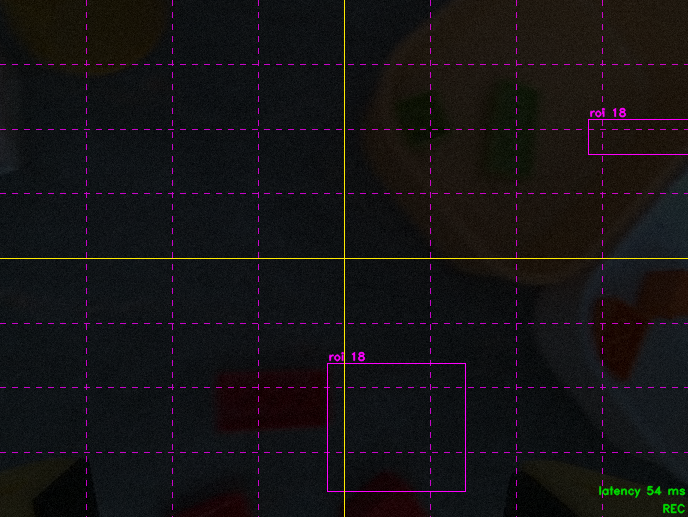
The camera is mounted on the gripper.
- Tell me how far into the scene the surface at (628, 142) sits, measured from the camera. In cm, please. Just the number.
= 44.0
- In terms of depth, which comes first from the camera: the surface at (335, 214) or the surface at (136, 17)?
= surface at (136, 17)
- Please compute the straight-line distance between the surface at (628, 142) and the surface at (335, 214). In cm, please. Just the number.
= 22.9
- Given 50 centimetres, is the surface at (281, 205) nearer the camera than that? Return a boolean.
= True
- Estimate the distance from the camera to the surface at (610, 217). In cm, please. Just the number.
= 37.0
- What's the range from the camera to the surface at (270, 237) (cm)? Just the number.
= 35.4
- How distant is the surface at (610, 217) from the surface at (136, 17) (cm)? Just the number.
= 29.7
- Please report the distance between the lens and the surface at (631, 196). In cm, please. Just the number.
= 37.5
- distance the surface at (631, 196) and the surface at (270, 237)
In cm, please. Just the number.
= 22.4
